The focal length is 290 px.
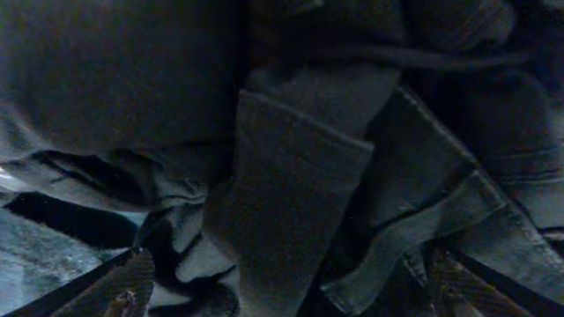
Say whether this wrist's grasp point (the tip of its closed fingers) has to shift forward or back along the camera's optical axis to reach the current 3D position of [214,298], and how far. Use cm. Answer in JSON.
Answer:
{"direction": "forward", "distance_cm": 2.1}

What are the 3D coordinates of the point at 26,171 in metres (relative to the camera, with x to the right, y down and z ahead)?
(-0.079, 0.004, 0.087)

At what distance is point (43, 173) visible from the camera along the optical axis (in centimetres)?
8.9

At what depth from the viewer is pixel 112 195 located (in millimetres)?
93

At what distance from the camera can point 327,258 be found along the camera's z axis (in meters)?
0.089

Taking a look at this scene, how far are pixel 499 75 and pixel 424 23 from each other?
2.4cm

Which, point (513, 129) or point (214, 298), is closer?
point (513, 129)

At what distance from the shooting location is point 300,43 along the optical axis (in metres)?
0.074

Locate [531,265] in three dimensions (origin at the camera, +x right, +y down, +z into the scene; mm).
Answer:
(77, 33, 88)

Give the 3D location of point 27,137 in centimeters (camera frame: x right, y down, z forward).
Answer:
(-7.0, -0.6, 7.7)

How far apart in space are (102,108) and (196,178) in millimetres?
31

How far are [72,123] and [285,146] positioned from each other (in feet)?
0.188

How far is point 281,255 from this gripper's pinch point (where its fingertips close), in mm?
15

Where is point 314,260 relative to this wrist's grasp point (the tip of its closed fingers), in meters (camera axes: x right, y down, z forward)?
(0.009, -0.005, -0.014)

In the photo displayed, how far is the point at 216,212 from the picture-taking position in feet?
0.277

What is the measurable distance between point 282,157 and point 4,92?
0.072 meters

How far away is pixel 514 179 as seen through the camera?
0.268 ft

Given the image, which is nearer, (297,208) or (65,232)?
(297,208)

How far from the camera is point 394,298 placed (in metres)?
0.100

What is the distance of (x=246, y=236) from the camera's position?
0.271ft

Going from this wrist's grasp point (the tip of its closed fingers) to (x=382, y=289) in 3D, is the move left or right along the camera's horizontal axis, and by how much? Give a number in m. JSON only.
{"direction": "right", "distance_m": 0.034}

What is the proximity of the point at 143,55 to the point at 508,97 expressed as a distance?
0.313 feet

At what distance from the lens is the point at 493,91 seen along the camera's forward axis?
2.98 inches

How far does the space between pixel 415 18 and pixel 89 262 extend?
14.0 cm

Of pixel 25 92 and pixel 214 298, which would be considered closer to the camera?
pixel 25 92
